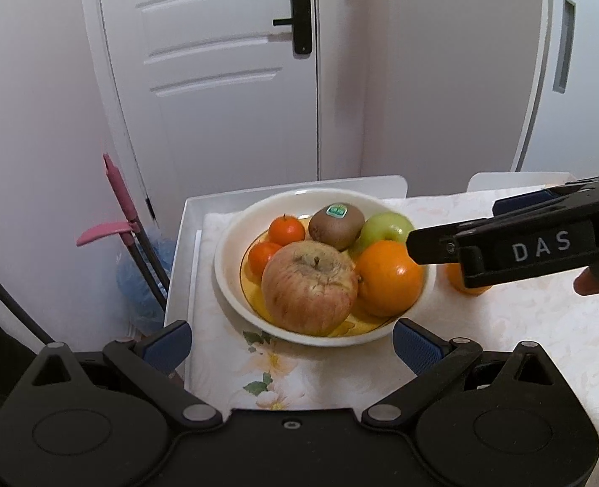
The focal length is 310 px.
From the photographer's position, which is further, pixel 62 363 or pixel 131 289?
pixel 131 289

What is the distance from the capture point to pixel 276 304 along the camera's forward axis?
211mm

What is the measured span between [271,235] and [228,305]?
0.272 feet

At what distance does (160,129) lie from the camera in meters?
1.083

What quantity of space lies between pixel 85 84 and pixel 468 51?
45.07 inches

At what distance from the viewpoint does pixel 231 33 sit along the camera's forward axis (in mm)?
906

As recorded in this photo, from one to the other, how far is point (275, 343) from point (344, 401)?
0.237 feet

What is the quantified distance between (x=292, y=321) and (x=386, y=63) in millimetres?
996

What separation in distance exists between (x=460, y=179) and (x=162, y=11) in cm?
108.7

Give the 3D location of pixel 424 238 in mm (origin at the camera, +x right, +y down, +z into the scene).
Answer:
(66, -3, 156)

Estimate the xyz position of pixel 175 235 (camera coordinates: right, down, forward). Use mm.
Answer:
(-597, -39, 1428)

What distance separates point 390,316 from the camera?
0.237 m

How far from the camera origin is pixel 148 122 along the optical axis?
1053 mm

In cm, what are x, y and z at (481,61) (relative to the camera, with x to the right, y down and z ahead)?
(37.5, -37.7, 48.4)

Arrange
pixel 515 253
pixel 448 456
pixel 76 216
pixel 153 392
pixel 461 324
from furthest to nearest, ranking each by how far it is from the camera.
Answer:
1. pixel 76 216
2. pixel 461 324
3. pixel 515 253
4. pixel 153 392
5. pixel 448 456

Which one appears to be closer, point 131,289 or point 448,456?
point 448,456

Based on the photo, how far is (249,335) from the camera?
0.247 metres

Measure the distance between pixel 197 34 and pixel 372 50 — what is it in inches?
24.77

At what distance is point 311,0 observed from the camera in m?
0.861

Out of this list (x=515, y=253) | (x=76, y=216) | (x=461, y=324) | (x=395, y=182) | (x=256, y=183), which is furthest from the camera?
(x=256, y=183)

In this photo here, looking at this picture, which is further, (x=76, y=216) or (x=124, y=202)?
(x=76, y=216)

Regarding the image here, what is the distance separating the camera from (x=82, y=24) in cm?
69.3

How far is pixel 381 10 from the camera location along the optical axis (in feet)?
2.663
